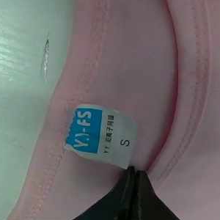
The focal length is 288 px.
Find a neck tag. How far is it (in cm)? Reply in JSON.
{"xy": [101, 135], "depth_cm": 12.9}
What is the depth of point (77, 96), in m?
0.118
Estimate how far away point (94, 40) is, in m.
0.107
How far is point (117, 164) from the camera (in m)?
0.140
